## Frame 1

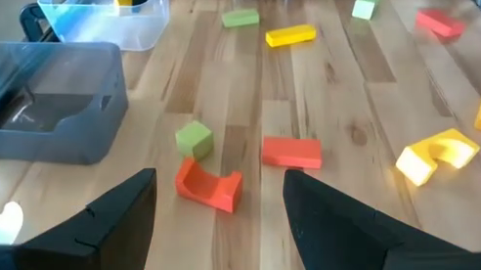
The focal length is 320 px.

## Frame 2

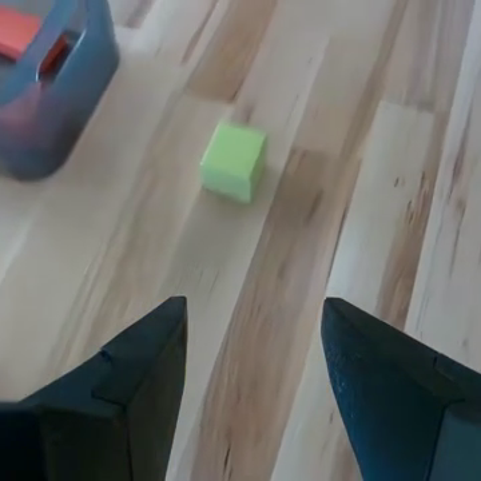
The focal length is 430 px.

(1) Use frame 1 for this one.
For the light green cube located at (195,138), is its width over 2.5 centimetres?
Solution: yes
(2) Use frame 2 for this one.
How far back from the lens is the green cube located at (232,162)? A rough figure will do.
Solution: roughly 23 centimetres
